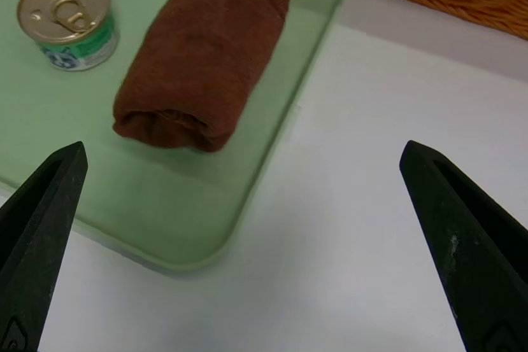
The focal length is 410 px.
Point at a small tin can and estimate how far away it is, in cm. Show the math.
Pixel: (65, 19)
Edges: (23, 30), (111, 12)
Size in pixels = sqrt((111 - 23)**2 + (30 - 12)**2) = 90 px
Physical size ~ 6.2 cm
Depth = focal length * physical size / size in pixels = 410 * 6.2 / 90 = 28.2 cm
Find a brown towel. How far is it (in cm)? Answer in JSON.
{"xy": [213, 34], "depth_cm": 23.9}
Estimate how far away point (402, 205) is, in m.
0.258
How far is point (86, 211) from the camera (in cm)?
26.4
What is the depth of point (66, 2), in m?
0.291
